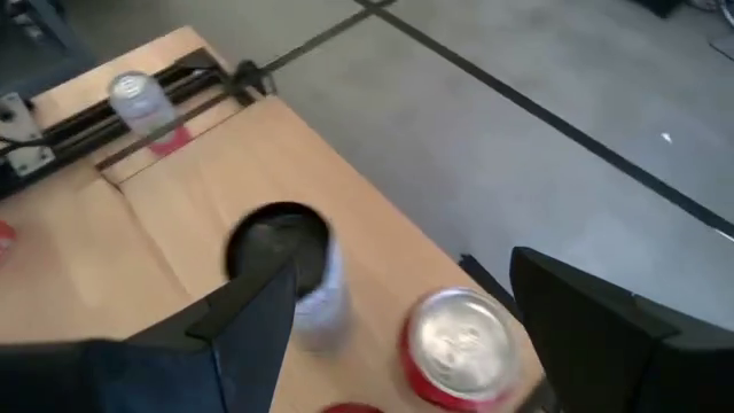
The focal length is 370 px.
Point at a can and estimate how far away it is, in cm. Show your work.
Position in the image: (460, 361)
Opposite edges: (399, 349), (516, 349)
Apparent span = 516 - 399 = 117 px
Actual span: about 5.7 cm
Depth = focal length * actual span / apparent span = 370 * 5.7 / 117 = 18.0 cm
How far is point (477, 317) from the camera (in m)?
0.190
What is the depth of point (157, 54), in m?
0.713
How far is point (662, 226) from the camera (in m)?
1.317
